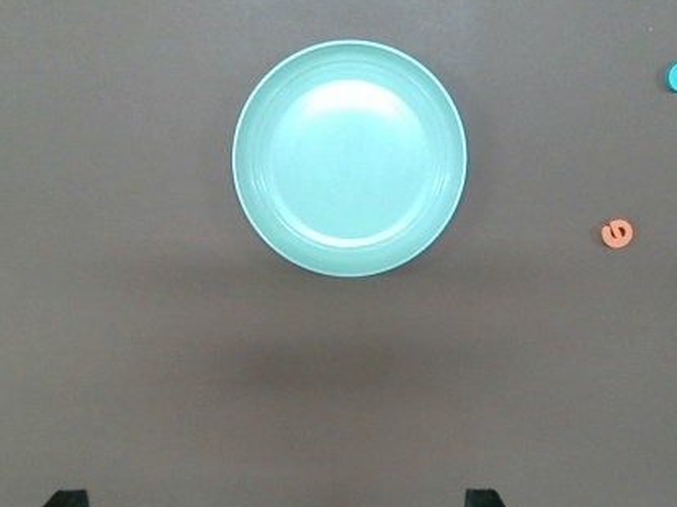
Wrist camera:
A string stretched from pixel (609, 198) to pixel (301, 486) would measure 15.5 inches.
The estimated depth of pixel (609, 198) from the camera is 22.2 inches.
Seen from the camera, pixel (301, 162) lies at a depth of 21.9 inches.
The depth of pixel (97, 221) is 22.5 inches.
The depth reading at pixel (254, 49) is 21.4 inches.
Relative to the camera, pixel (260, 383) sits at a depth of 23.6 inches.
